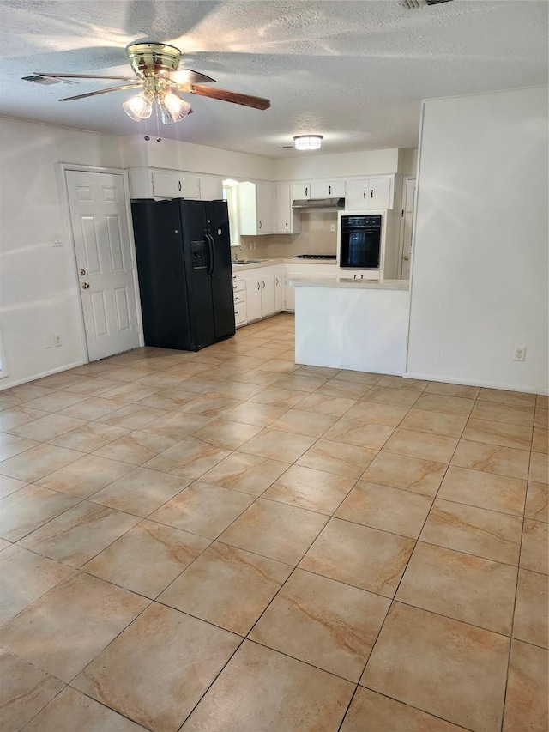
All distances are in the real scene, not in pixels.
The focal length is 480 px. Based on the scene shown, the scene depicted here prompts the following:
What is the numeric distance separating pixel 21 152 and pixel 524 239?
4.45 meters

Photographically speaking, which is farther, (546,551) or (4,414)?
(4,414)

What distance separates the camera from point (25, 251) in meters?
4.49

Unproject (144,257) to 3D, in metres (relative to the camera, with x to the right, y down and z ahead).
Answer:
(-1.56, -1.30, 5.70)

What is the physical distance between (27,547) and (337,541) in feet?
4.85

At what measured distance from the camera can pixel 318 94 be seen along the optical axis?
3660mm

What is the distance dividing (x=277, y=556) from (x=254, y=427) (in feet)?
4.69

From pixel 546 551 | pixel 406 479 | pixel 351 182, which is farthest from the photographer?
pixel 351 182

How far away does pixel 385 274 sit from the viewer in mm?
7008

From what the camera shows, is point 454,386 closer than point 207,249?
Yes

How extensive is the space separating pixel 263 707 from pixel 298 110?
167 inches

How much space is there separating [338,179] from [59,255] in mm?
4181

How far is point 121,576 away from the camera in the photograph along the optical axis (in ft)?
6.79

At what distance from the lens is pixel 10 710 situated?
4.91 ft

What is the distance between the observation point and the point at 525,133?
144 inches

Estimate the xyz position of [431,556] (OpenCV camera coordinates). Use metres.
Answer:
(0.71, 0.86, 2.15)

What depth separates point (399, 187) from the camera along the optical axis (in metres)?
6.89

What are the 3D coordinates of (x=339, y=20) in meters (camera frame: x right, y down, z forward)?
(0.31, -1.67, 2.30)

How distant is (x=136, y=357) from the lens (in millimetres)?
5555

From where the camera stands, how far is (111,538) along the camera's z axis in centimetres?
232

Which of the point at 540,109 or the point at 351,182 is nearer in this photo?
the point at 540,109

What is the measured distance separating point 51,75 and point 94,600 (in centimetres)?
252

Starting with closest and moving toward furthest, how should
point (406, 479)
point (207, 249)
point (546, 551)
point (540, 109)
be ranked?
point (546, 551), point (406, 479), point (540, 109), point (207, 249)
